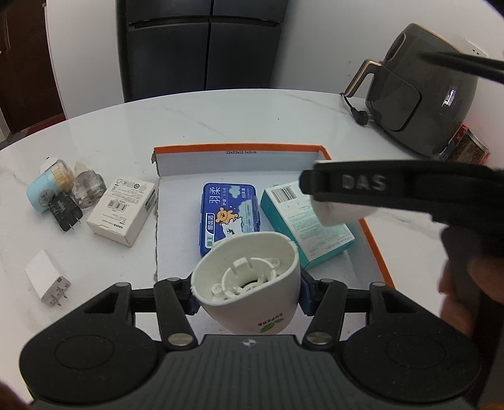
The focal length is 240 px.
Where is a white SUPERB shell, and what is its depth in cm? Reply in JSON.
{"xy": [268, 315], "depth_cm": 10.2}
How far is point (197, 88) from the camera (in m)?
1.138
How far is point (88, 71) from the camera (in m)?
0.756
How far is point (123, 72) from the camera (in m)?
0.886
